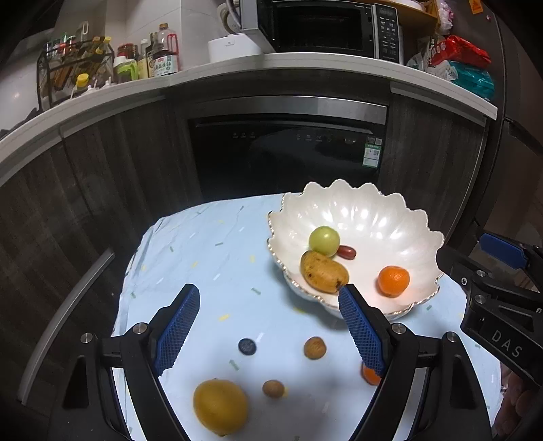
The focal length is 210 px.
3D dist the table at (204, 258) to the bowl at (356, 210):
293 millimetres
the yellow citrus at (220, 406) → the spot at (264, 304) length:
155 millimetres
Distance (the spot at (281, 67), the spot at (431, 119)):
392 millimetres
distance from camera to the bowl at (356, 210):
377 millimetres
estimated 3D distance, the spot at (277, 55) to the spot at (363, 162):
352 millimetres
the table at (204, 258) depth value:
335 millimetres
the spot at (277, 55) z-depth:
356 millimetres
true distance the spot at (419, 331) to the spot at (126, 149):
713 millimetres
